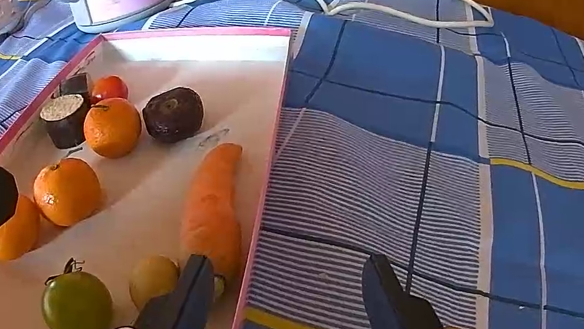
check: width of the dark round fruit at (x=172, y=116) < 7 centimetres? Yep.
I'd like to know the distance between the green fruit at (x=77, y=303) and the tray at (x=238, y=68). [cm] 22.8 centimetres.
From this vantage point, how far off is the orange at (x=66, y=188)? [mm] 179 millimetres.
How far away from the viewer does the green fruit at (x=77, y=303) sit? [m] 0.133 metres.
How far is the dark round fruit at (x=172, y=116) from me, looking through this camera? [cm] 23.5 centimetres.
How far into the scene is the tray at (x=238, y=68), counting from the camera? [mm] 310 millimetres.
